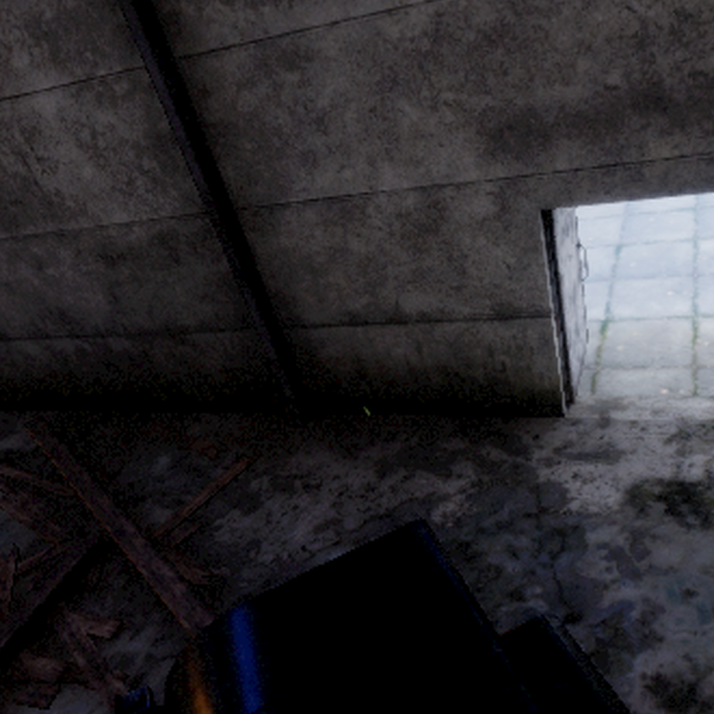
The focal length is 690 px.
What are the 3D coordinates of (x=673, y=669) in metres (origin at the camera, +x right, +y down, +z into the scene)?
(2.14, 2.11, 4.34)

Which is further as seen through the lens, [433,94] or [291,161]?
[291,161]

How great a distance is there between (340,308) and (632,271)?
14.2 ft

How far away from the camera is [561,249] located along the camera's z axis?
6283 mm

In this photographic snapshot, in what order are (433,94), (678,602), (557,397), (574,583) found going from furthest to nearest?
1. (557,397)
2. (433,94)
3. (574,583)
4. (678,602)

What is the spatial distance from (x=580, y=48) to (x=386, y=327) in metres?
3.05

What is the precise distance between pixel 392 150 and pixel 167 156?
7.35ft

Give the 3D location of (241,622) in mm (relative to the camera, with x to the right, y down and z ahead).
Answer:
(-454, 1075, 2743)

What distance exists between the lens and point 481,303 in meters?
6.42

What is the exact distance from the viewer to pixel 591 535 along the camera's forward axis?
548 centimetres

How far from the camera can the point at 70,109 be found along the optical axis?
22.6 ft

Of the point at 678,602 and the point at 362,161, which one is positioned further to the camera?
the point at 362,161

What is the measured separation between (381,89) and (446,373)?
2755 mm

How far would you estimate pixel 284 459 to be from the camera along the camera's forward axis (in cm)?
753

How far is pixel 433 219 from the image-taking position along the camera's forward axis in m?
6.12

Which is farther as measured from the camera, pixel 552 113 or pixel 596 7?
pixel 552 113

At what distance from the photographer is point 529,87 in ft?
17.1

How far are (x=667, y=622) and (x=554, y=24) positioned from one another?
4275 mm

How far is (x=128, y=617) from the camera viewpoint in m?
6.21

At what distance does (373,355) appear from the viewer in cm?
726

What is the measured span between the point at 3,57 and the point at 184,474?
4363mm

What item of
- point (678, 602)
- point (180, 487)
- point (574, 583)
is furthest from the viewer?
point (180, 487)

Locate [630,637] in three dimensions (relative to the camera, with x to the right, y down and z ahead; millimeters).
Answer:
(1954, 1999, 4630)
